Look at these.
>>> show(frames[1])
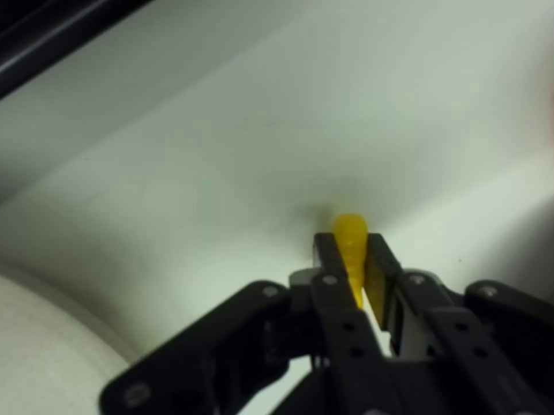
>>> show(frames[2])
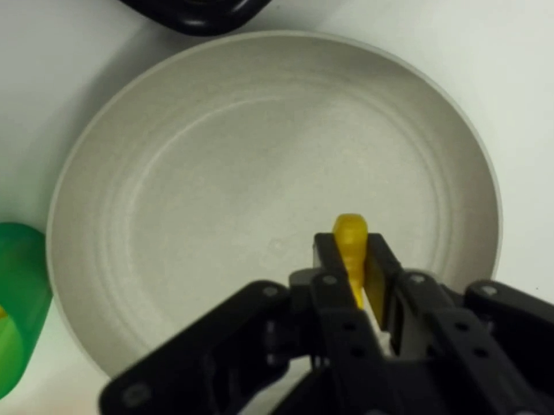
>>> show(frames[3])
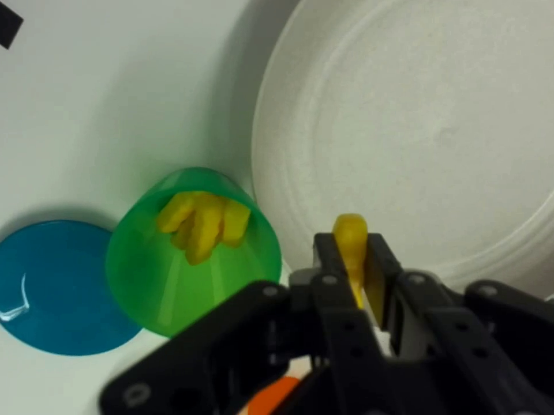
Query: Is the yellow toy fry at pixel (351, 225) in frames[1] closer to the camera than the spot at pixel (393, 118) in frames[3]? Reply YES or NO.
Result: YES
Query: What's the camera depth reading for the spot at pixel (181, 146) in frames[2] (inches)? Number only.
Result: 9.1
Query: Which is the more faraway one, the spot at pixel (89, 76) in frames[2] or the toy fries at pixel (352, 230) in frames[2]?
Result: spot at pixel (89, 76) in frames[2]
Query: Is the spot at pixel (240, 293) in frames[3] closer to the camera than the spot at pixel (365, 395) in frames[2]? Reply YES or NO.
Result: NO
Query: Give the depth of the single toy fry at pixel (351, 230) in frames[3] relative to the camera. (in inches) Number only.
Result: 6.3
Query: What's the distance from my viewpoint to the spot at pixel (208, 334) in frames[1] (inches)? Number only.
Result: 4.0
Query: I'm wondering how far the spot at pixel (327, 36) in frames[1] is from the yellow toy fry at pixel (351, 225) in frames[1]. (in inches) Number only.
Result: 2.8
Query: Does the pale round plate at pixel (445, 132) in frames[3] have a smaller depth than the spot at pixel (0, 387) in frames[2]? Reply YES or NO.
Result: NO
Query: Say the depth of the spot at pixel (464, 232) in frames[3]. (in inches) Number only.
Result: 11.4
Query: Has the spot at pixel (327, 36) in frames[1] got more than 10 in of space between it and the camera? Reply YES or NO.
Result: NO
